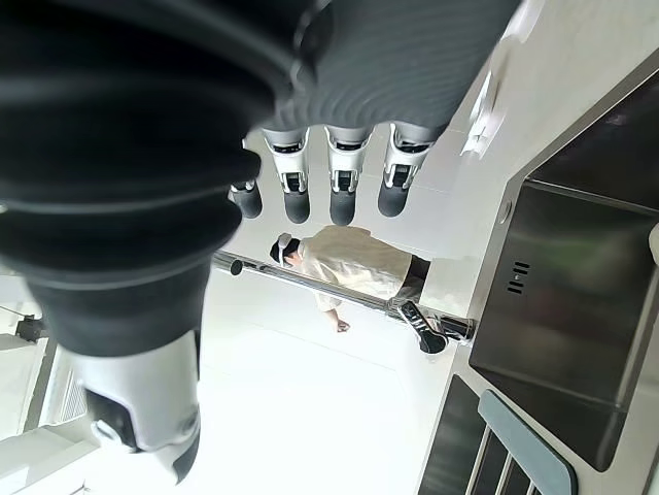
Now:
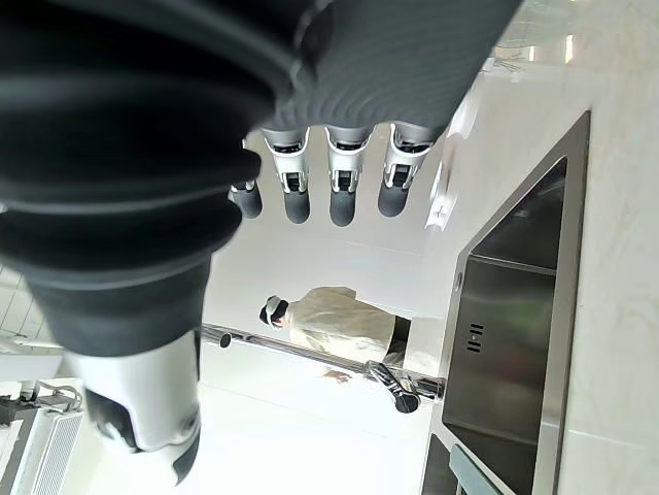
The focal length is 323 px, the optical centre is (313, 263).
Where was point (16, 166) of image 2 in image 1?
on the gripper
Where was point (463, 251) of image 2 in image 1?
[516, 177]
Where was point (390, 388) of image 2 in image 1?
[417, 327]
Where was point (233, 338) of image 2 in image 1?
[245, 267]
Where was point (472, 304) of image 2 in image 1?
[518, 240]
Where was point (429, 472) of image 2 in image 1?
[448, 413]
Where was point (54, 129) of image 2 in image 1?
on the gripper
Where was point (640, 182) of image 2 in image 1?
out of view
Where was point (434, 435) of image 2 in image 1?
[456, 376]
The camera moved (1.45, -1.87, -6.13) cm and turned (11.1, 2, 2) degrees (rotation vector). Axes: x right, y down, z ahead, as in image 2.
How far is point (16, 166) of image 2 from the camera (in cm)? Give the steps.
Match in image 1: it moves with the camera, so can't triangulate
Depth by eye ≈ 3.9 cm
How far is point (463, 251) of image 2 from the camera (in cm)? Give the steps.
Match in image 1: (516, 177)
Lens distortion: small
Without the rotation = (516, 177) rotated by (-11.1, -2, -2) degrees = (492, 236)
Shift in x = 492 - 463 = 29 px
Pixels from centre = 492 - 313 = 179 px
Depth = (focal length * move right - pixels from centre * move ahead) / shift = (323 * 1.45 - 179 * (-6.13)) / 29 = (468.35 - (-1097.27)) / 29 = 1565.62 / 29 = 54.0 cm
